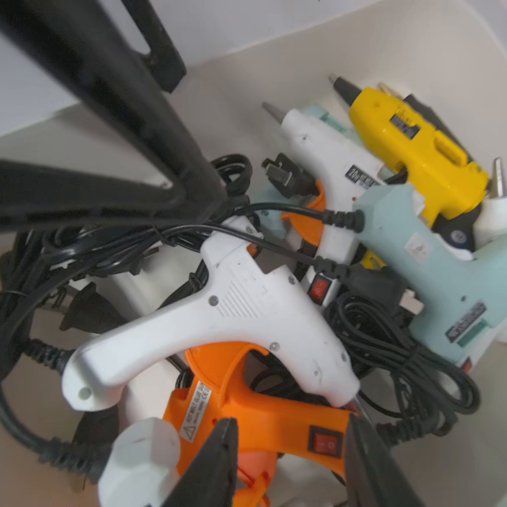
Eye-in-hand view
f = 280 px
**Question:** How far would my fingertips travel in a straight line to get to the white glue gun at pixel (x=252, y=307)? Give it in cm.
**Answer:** 4.7

